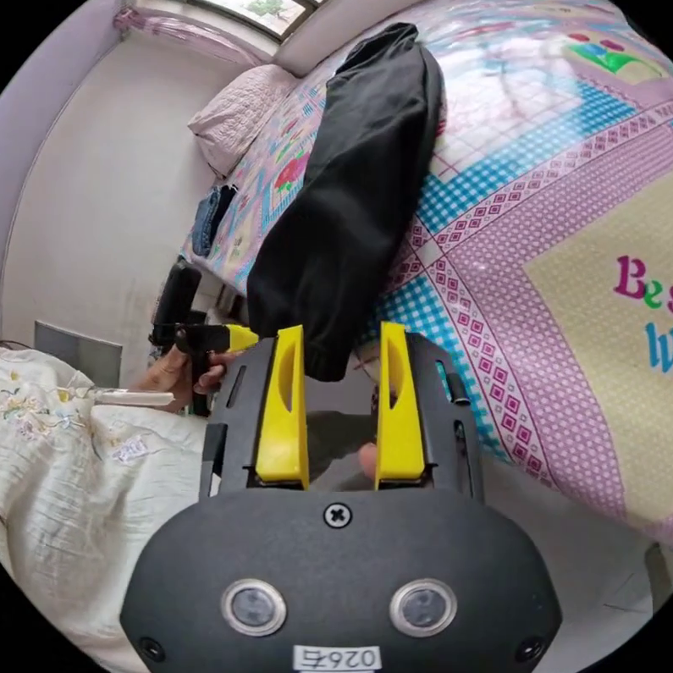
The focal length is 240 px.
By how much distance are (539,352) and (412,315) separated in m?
0.099

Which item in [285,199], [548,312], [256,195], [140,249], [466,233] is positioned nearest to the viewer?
[548,312]

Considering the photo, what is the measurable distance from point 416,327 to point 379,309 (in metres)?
0.044

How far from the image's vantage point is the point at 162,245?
1.742 m

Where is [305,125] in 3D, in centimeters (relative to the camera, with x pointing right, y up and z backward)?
(-10.5, 65.6, -57.5)

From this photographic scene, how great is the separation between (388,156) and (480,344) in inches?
7.24

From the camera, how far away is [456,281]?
0.164 meters

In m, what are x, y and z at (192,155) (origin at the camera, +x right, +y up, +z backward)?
(-1.295, 1.591, -1.541)

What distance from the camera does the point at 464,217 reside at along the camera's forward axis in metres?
0.161

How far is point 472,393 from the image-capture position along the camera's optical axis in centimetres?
13.5

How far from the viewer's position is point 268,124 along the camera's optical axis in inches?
49.94

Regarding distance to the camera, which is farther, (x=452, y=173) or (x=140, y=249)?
(x=140, y=249)

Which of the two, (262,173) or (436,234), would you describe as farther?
(262,173)

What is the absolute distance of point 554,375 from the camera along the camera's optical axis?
102 millimetres

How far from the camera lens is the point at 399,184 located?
0.622 feet

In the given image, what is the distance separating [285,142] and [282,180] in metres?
0.316

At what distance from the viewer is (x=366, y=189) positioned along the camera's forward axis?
193 millimetres

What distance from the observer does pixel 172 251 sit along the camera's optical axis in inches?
71.73

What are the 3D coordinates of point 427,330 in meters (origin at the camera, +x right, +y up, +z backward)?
(0.069, 0.005, -0.172)

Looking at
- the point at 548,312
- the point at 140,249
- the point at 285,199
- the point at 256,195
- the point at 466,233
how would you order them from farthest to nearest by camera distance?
the point at 140,249 → the point at 256,195 → the point at 285,199 → the point at 466,233 → the point at 548,312

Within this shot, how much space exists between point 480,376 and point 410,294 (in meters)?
0.090

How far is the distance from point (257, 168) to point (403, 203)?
95.5 cm

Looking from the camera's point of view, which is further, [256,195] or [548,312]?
[256,195]
